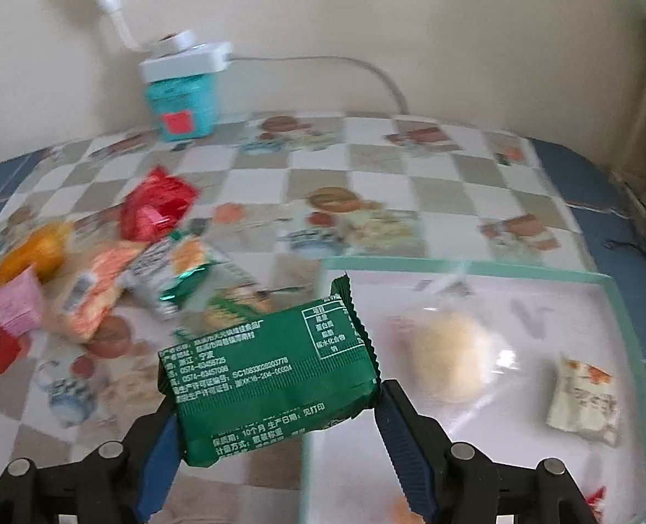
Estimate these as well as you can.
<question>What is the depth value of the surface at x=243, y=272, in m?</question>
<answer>Estimated at 0.267 m.</answer>
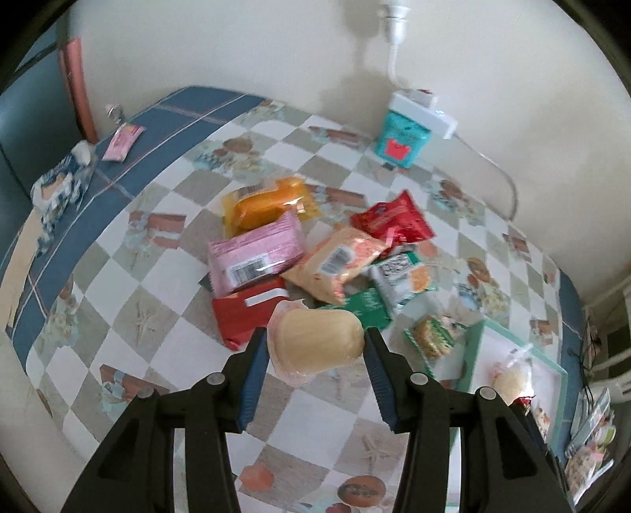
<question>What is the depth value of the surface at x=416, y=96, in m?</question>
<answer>Estimated at 0.285 m.</answer>
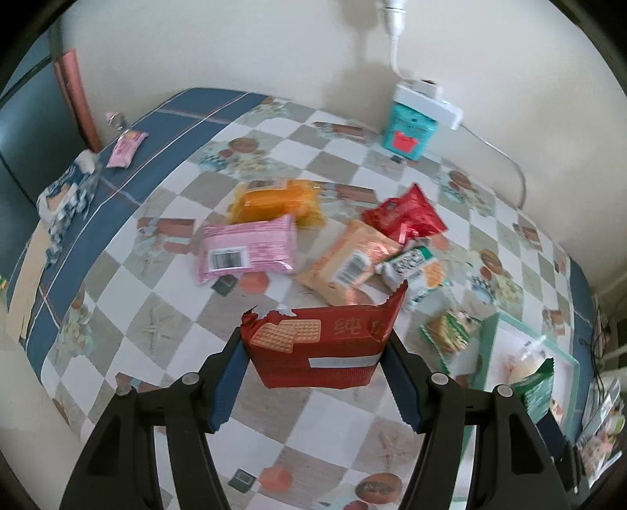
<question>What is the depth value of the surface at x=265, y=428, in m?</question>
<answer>Estimated at 0.179 m.</answer>
